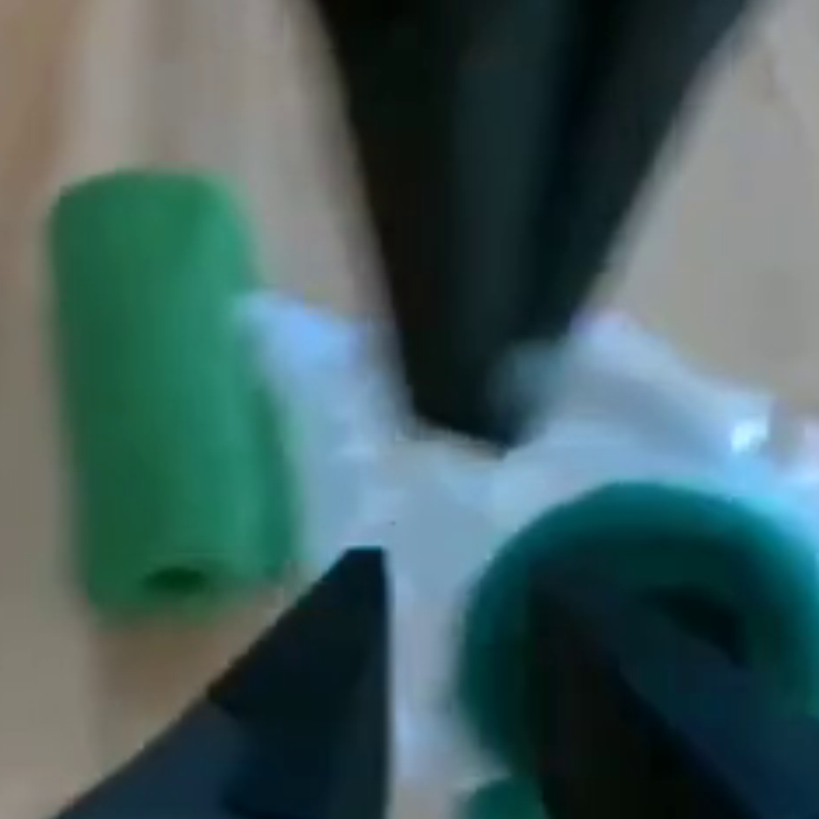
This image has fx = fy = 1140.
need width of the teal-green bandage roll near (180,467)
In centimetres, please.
Around 4.4 cm, I'd say.
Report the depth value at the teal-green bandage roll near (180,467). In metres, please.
It's roughly 0.240 m from the lens.
